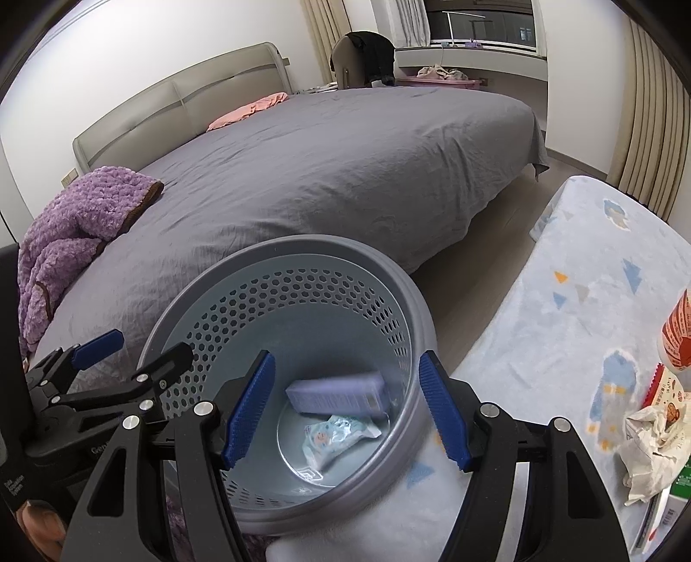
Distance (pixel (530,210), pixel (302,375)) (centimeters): 123.2
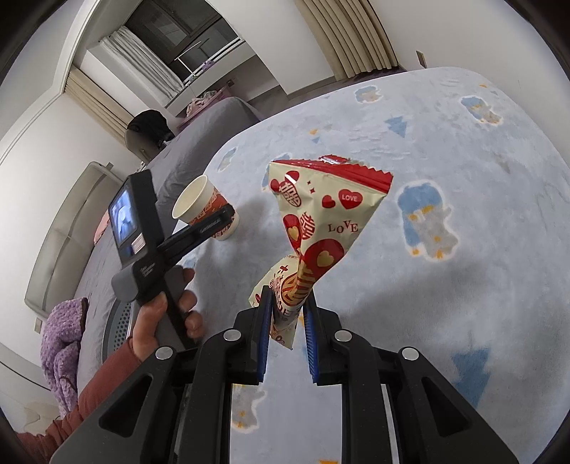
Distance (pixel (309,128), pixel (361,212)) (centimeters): 34.4
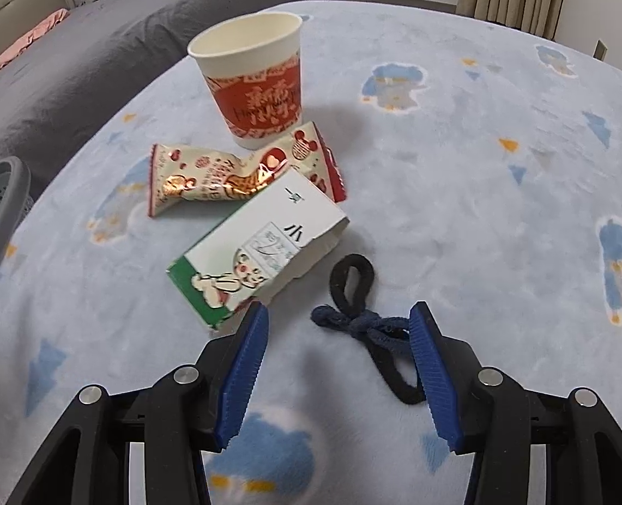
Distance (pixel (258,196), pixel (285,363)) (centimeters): 7.7
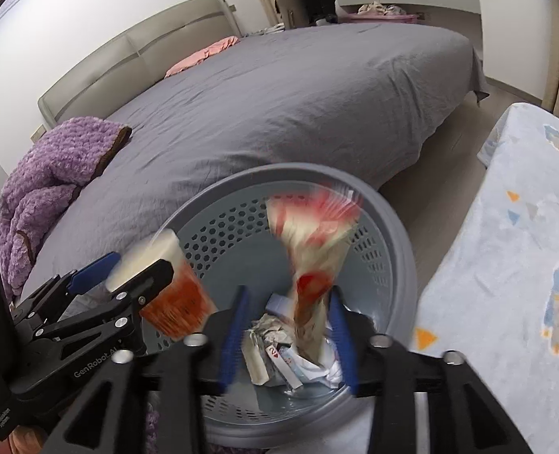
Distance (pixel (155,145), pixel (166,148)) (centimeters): 6.1
